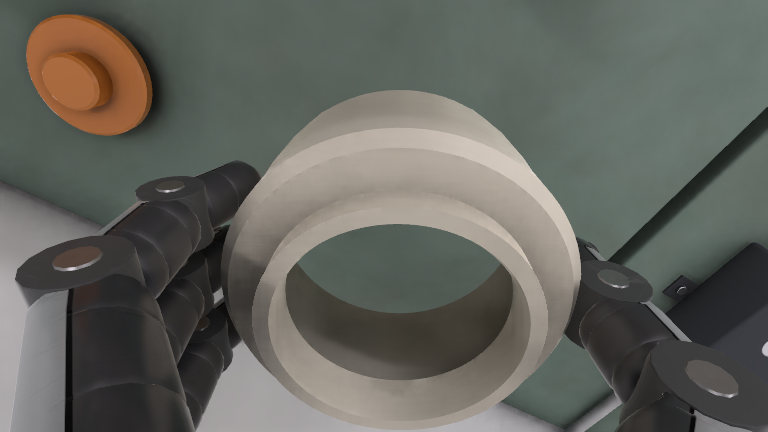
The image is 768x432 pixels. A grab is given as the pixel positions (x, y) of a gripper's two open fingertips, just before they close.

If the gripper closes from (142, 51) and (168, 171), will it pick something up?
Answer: No

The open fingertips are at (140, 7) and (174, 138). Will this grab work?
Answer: No

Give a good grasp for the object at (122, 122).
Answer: [[66, 6], [131, 135]]

